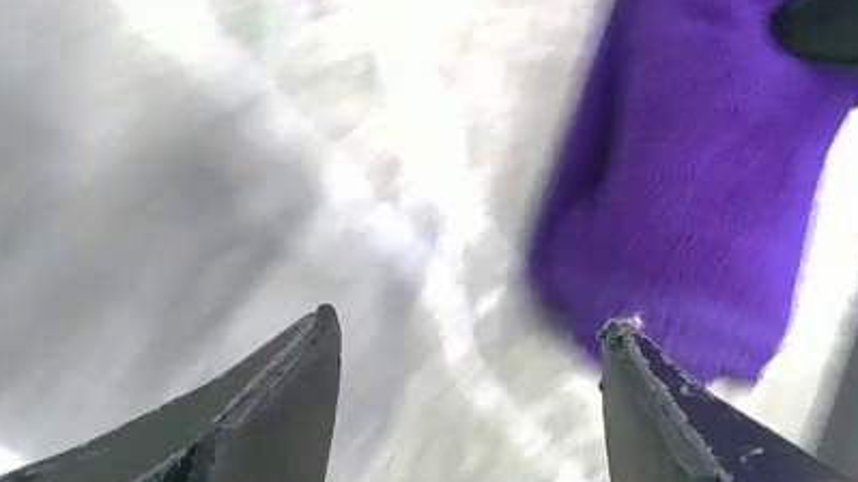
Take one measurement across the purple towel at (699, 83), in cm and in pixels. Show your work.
True size ≈ 6.8 cm
Endpoints: (598, 51), (838, 127)
Size in the image = √((838 − 598)² + (127 − 51)²) = 252 px
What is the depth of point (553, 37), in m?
0.235
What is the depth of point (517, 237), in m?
0.237
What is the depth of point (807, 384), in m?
0.372
